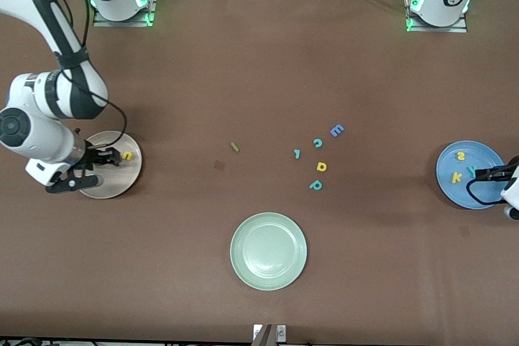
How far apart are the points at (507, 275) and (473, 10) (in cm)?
84.1
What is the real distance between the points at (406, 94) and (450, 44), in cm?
24.1
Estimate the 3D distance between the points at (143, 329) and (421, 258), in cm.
73.7
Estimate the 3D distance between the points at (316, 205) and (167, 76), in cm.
60.8
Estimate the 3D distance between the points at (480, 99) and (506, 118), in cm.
9.4
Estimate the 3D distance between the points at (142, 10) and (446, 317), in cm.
128.6
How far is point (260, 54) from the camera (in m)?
1.23
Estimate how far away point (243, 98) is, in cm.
118.3
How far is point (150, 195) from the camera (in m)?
1.08
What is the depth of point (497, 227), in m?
1.05
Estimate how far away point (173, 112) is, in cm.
116.5
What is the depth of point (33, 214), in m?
1.06
